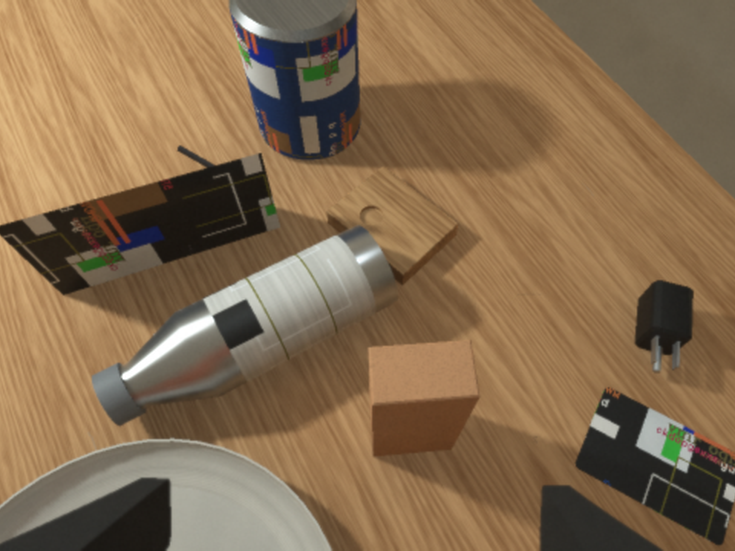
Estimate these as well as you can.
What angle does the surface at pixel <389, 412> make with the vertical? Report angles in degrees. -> 0
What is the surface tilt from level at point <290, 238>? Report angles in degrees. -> 0
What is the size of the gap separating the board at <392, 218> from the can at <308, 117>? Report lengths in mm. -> 35
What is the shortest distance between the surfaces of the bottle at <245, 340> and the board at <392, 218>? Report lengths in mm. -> 5
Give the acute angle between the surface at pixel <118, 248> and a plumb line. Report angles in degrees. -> 0
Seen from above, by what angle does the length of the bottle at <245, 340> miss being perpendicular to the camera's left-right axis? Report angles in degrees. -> 61
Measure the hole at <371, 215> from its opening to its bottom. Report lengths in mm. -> 3
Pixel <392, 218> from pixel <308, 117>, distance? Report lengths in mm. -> 85
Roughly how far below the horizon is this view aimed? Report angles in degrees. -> 61
